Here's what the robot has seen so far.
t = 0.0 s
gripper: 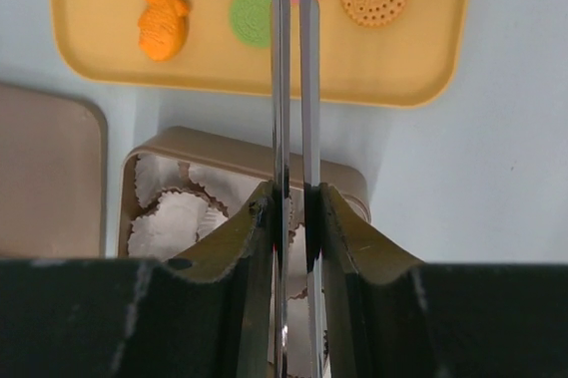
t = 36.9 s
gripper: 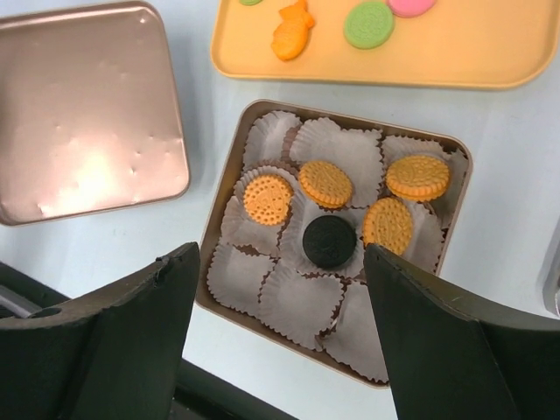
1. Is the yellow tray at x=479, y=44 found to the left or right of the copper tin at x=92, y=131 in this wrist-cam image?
Right
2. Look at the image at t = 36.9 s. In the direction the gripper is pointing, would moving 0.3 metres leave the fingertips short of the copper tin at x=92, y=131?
No
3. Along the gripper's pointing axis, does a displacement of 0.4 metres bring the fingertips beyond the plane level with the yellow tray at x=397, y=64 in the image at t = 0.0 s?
Yes
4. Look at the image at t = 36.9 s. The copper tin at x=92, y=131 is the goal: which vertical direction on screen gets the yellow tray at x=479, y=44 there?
Down
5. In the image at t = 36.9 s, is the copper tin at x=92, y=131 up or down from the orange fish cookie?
Down
